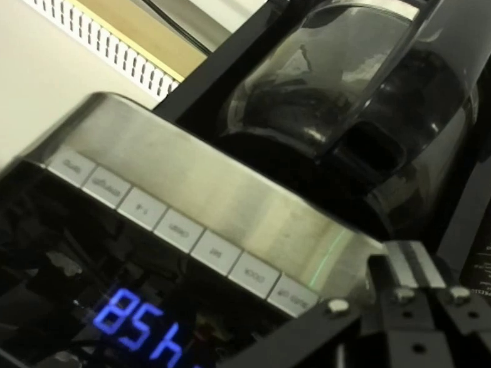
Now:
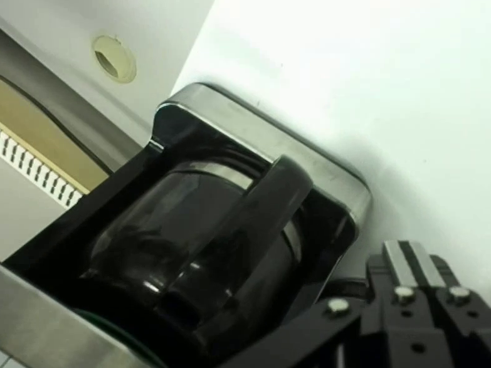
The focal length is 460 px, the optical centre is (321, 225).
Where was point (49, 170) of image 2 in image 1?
[145, 61]
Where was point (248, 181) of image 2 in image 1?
[413, 9]
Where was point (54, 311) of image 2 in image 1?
[211, 156]
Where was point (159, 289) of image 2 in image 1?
[324, 137]
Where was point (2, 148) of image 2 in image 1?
[96, 42]
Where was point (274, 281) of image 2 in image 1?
[449, 140]
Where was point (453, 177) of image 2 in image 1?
out of view
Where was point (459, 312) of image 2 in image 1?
on the gripper
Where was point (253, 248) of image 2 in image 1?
[461, 65]
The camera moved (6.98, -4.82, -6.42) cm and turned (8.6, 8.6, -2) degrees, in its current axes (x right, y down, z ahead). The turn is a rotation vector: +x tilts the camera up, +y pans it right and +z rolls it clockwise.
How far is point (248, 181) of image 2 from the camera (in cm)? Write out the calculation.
Same point in image 1: (413, 9)
Lens distortion: small
With the camera's turn undone = (413, 9) rotated by (-8.6, -8.6, 2) degrees = (345, 93)
Shift in x = 345 - 248 = 97 px
Pixels from centre = 345 - 321 = 24 px
Depth = (focal length * move right - pixels from centre * move ahead) / shift = (460 * 6.98 - 24 * (-6.42)) / 97 = (3210.8 - (-154.08)) / 97 = 3364.88 / 97 = 34.7 cm
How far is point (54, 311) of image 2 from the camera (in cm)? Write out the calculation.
Same point in image 1: (211, 156)
Lens distortion: small
With the camera's turn undone = (211, 156) rotated by (-8.6, -8.6, 2) degrees = (138, 219)
Shift in y = 219 - 311 = -92 px
Pixels from centre = 219 - 225 = -6 px
Depth = (focal length * move down - pixels from centre * move ahead) / shift = (460 * (-4.82) - (-6) * (-6.42)) / (-92) = (-2217.2 - 38.52) / (-92) = -2255.72 / (-92) = 24.5 cm
